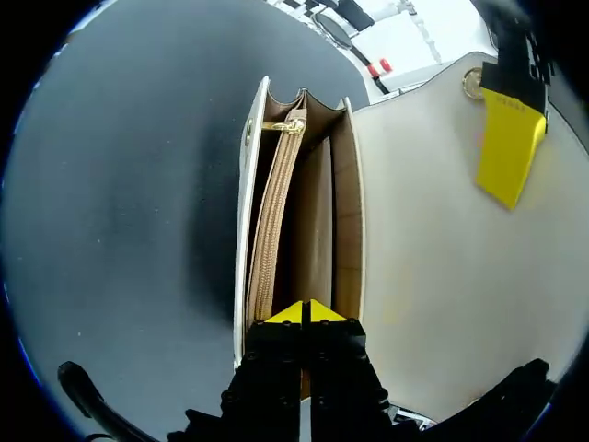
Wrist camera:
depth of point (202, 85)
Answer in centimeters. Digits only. 16
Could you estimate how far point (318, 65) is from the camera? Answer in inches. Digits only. 12
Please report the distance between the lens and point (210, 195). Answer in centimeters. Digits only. 18
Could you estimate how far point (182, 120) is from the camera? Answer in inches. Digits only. 6
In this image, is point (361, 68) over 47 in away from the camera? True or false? true
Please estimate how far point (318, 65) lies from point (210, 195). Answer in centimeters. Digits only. 36
